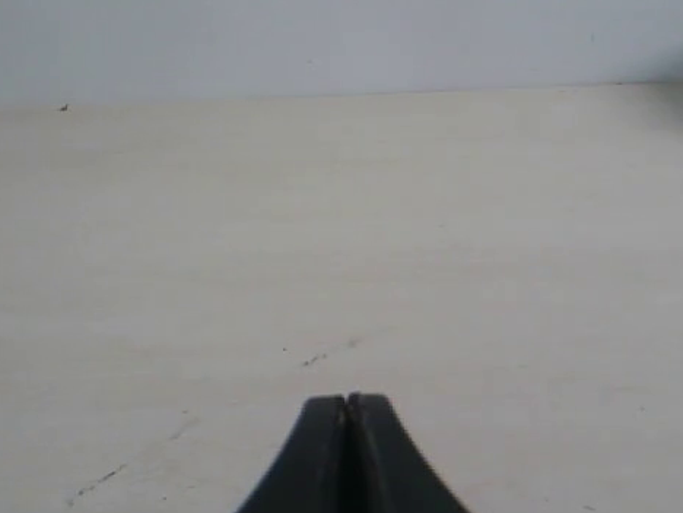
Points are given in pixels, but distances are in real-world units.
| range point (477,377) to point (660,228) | 19.1 centimeters. |
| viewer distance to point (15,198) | 54.0 centimeters. |
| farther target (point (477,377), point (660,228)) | Point (660,228). |
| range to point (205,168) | 56.8 centimeters. |
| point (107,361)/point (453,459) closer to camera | Point (453,459). |
